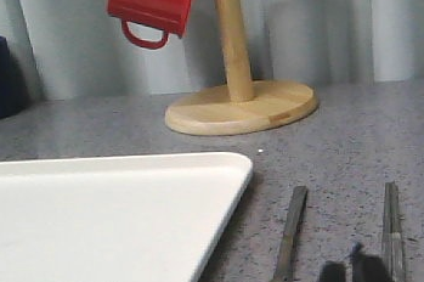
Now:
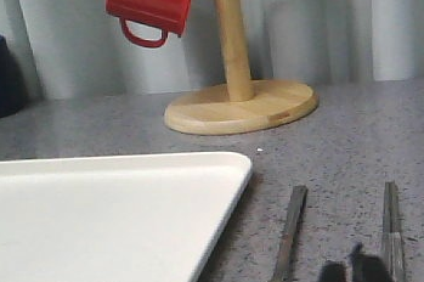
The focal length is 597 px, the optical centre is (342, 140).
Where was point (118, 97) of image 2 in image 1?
[119, 98]
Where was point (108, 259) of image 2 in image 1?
[109, 259]
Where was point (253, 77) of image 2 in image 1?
[254, 78]
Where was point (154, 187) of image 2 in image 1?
[155, 188]
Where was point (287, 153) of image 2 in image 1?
[287, 154]
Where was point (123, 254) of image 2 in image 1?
[124, 254]
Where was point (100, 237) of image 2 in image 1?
[101, 237]
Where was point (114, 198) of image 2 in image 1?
[115, 199]
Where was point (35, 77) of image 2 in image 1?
[36, 77]
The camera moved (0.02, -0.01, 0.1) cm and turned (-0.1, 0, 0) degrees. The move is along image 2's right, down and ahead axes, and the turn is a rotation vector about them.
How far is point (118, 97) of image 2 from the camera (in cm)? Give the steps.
In image 1: (119, 98)
Lens distortion: small
Without the rotation = (119, 98) rotated by (0.1, 0, 0) degrees = (119, 97)
Shift in x = 119 - 118 = 1 px, too small to triangulate
Estimated depth ≈ 68.0 cm
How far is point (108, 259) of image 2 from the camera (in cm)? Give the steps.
In image 1: (109, 259)
Lens distortion: small
Without the rotation = (109, 259) rotated by (0.1, 0, 0) degrees = (109, 258)
Shift in x = 109 - 108 = 1 px, too small to triangulate
Estimated depth ≈ 34.4 cm
